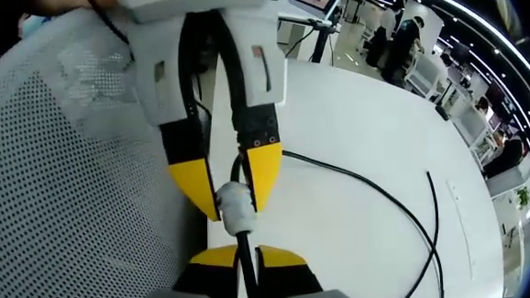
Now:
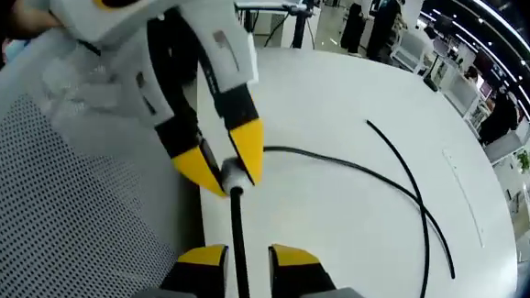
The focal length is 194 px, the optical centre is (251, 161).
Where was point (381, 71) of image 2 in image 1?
[396, 96]
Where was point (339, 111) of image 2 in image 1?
[352, 129]
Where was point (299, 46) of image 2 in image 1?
[318, 60]
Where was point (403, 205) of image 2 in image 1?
[404, 225]
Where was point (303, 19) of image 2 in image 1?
[326, 35]
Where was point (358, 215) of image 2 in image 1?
[361, 231]
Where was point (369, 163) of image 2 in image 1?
[375, 179]
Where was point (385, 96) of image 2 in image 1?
[397, 120]
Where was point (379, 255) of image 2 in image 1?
[376, 271]
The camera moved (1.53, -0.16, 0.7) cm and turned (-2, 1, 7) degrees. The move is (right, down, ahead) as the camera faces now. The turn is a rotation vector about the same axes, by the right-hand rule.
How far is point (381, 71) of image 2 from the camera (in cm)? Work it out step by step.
Match in image 1: (396, 96)
Lens distortion: too large to triangulate
Depth by eye ≈ 53.6 cm
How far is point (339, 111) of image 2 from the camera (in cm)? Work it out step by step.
Match in image 1: (352, 129)
Lens distortion: too large to triangulate
Depth by eye ≈ 34.8 cm
